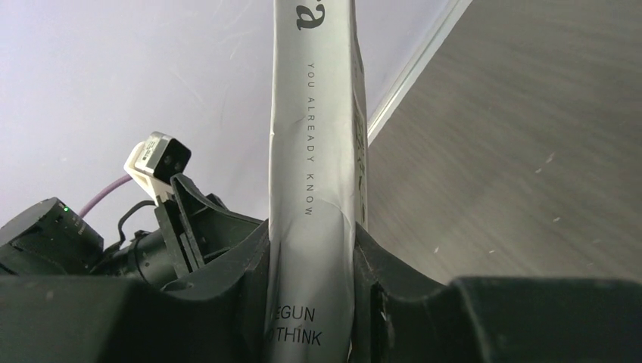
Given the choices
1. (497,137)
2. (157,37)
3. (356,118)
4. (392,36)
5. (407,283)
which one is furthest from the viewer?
(392,36)

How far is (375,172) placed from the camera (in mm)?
542

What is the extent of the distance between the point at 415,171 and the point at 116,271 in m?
0.388

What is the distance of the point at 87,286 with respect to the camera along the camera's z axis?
0.109ft

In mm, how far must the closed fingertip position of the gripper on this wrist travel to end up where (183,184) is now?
170

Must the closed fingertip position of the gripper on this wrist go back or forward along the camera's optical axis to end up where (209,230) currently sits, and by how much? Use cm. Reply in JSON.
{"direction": "forward", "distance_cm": 12.1}

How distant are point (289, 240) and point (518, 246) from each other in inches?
13.15

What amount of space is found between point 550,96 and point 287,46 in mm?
361

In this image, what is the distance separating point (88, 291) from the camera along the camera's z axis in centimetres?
3.3

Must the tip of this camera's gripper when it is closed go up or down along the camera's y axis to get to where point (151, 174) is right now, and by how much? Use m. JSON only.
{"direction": "up", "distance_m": 0.028}

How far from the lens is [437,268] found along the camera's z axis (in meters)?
0.417

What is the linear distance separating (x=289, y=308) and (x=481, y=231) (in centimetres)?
34.9

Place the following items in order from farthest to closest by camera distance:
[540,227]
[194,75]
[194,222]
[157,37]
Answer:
[194,75] → [157,37] → [540,227] → [194,222]

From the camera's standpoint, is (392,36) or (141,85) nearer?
(141,85)

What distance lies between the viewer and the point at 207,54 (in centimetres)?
47.4

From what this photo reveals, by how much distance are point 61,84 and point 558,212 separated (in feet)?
2.010

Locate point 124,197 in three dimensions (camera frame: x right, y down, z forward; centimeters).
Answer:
(-33.2, 2.0, 56.2)

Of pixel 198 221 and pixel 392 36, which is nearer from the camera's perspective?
pixel 198 221

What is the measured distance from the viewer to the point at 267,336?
0.103 m

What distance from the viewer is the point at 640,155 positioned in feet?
0.957

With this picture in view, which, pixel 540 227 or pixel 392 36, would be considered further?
pixel 392 36

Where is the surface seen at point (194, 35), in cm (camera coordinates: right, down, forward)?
(-17.0, -21.0, 45.3)

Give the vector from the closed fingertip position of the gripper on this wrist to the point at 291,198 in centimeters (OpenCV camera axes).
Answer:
(-0.6, -1.3, -3.4)

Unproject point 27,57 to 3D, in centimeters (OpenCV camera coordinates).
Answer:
(-35.5, -15.8, 39.7)

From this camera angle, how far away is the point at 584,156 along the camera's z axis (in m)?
0.324

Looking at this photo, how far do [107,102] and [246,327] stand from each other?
496mm

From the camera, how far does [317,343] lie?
100 millimetres
